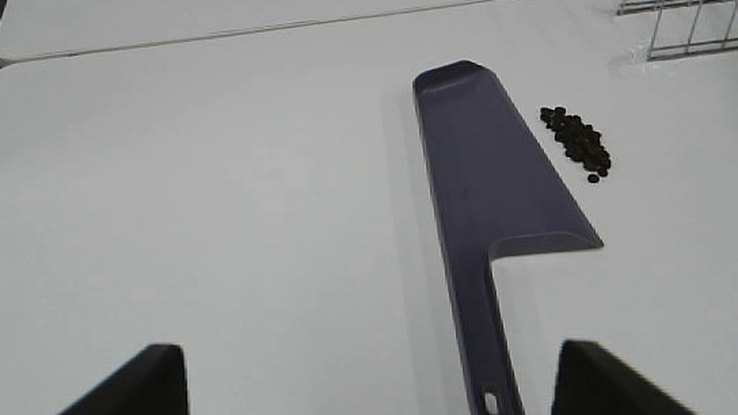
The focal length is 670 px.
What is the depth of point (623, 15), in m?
0.689
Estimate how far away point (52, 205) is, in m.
0.544
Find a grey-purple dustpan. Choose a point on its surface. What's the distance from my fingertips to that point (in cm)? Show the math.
Where the fingertips would meet: pixel (368, 390), depth ≈ 12.1 cm
Grey-purple dustpan: pixel (487, 178), depth ≈ 53.8 cm
Ahead = object depth - fingertip depth = 53.8 - 12.1 = 41.7 cm
Right of the fingertips ≈ 9.5 cm
Down from the fingertips ≈ -6.1 cm
Straight-line distance = √(ahead² + right² + down²) = √(41.7² + 9.5² + (-6.1)²) = 43.2 cm
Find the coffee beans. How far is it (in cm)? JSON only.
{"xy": [578, 143], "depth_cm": 56.5}
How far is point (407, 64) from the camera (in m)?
0.650
